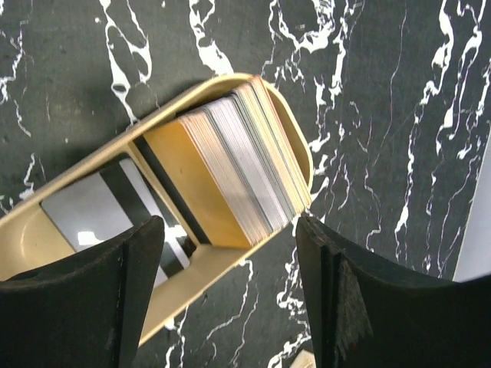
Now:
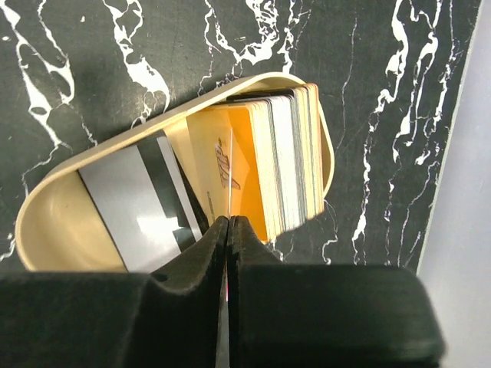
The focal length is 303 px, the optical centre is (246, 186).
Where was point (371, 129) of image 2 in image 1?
[416, 121]
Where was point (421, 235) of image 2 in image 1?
[461, 231]
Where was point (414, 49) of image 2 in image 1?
[459, 42]
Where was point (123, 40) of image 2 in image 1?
[196, 24]
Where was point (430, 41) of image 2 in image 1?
[475, 35]
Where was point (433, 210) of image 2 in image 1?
[472, 206]
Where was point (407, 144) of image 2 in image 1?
[450, 137]
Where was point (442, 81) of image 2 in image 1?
[485, 75]
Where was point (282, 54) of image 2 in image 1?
[337, 44]
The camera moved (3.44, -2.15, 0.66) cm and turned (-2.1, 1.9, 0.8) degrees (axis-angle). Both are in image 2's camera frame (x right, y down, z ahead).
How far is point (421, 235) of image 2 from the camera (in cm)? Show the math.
Same point in image 1: (461, 231)
Lens distortion: small
Without the rotation = (461, 231) rotated by (2.1, -1.9, -0.8) degrees = (446, 216)
Shift in x = 446 - 421 = 25 px
Pixels from centre = 446 - 246 = 200 px
Depth = (focal length * move right - pixels from centre * move ahead) / shift = (303 * 3.44 - 200 * 0.66) / 25 = (1042.32 - 132) / 25 = 910.32 / 25 = 36.4 cm
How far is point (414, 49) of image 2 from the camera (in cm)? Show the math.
Same point in image 1: (459, 42)
Lens distortion: small
Without the rotation = (459, 42) rotated by (2.1, -1.9, -0.8) degrees = (446, 29)
Shift in x = 446 - 414 = 32 px
Pixels from centre = 446 - 246 = 200 px
Depth = (focal length * move right - pixels from centre * move ahead) / shift = (303 * 3.44 - 200 * 0.66) / 32 = (1042.32 - 132) / 32 = 910.32 / 32 = 28.4 cm
